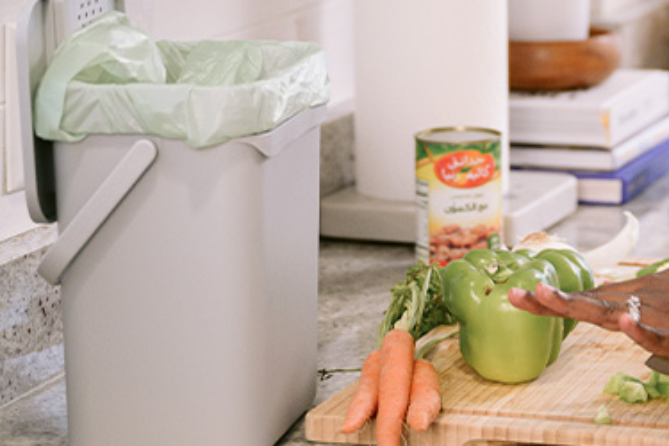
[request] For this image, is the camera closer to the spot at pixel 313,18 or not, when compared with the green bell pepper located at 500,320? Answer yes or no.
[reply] No.
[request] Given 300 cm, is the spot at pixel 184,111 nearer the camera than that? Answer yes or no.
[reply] Yes.
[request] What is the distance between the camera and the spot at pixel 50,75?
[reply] 156.4 cm.
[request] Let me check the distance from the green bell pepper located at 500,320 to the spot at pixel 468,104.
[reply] 50.5 cm.
